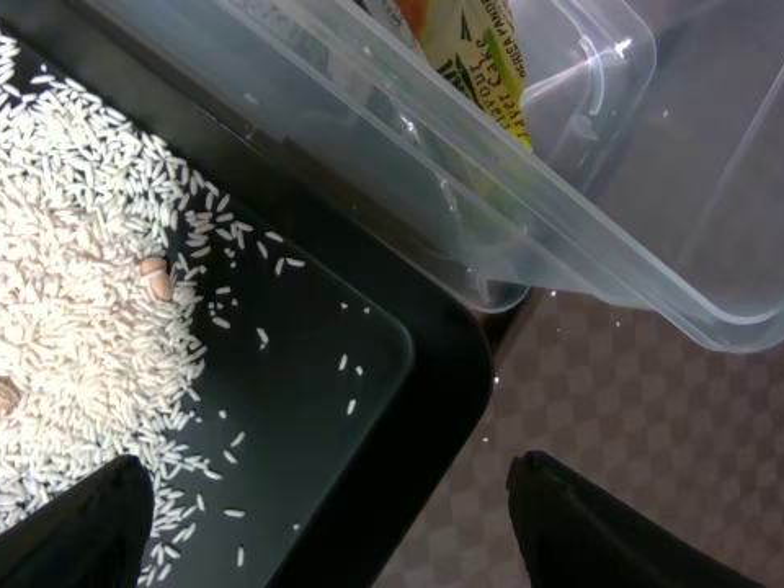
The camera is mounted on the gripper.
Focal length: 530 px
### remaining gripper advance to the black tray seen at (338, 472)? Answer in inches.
3.2 inches

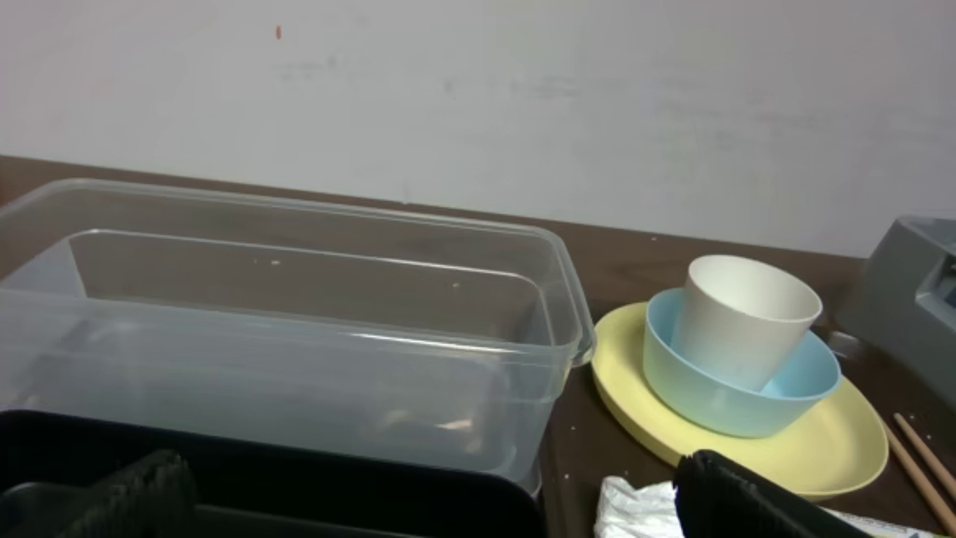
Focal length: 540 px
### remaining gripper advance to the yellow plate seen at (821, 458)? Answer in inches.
6.9 inches

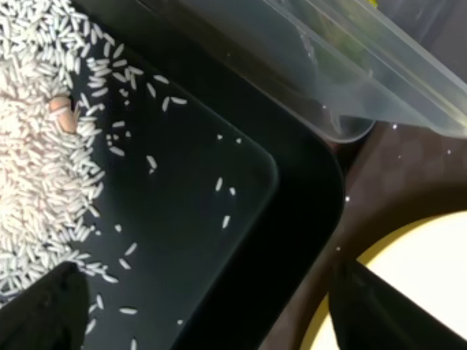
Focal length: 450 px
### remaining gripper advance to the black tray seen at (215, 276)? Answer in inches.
3.2 inches

